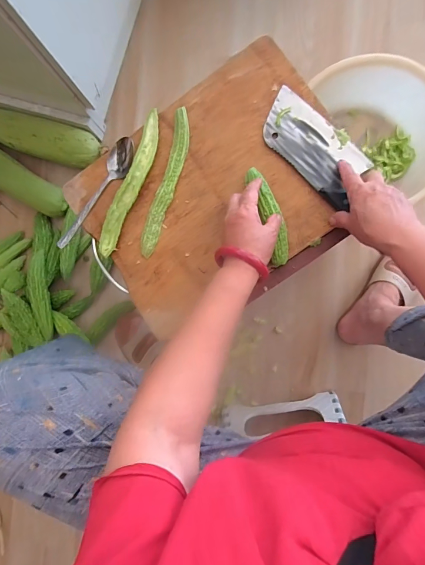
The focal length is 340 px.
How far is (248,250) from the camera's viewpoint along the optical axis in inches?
16.20

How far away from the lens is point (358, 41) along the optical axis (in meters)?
0.719

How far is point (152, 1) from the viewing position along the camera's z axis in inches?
29.52

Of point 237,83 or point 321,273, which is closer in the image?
point 237,83

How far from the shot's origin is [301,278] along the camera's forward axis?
0.721 meters

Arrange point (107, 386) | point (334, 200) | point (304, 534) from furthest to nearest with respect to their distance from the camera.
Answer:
point (334, 200), point (107, 386), point (304, 534)

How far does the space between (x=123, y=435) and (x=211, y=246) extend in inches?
11.52

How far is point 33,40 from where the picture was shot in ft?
1.641

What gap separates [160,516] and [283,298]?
542mm

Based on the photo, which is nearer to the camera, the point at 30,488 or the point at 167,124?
the point at 30,488

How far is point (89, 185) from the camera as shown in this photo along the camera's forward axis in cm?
52.9

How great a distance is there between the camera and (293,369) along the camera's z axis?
28.19 inches

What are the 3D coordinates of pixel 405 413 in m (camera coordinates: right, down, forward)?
(0.237, 0.162, 0.414)

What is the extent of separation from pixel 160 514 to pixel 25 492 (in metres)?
0.184

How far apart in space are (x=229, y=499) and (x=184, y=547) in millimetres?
47

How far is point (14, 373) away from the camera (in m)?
0.354

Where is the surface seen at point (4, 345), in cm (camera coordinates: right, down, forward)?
(-48.4, 14.8, 77.8)

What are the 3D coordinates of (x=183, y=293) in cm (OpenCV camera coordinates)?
(-4.3, 1.7, 50.5)

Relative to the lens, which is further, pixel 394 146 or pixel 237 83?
pixel 394 146

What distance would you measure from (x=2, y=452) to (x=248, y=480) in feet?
0.774

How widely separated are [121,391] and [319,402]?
0.416 metres

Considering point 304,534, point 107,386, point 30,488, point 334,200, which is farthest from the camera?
point 334,200

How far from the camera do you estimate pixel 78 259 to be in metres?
0.742
